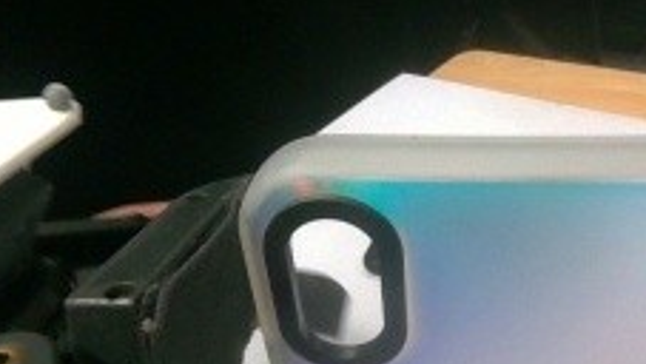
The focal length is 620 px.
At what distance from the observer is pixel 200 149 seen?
1.149m

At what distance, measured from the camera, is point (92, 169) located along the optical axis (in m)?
1.017

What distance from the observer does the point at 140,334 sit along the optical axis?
0.068 meters

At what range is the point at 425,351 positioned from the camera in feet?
0.266

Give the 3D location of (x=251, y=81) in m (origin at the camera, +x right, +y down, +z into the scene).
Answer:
(-0.127, -0.190, 1.202)

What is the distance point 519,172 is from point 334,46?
1304mm

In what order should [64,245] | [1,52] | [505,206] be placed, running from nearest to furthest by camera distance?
1. [505,206]
2. [64,245]
3. [1,52]

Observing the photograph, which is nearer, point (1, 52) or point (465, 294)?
point (465, 294)

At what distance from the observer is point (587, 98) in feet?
1.696

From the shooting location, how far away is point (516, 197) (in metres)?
0.068

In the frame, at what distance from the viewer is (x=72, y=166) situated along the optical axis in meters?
0.996

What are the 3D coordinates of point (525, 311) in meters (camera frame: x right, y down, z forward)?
(0.026, 0.017, 0.076)

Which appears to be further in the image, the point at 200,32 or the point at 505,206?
the point at 200,32

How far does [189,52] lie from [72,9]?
200 mm

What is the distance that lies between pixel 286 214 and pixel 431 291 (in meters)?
0.020

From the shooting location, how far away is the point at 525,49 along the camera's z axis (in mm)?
1560

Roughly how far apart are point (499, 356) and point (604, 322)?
1.5 cm

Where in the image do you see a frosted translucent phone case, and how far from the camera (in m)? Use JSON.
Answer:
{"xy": [513, 339], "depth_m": 0.078}
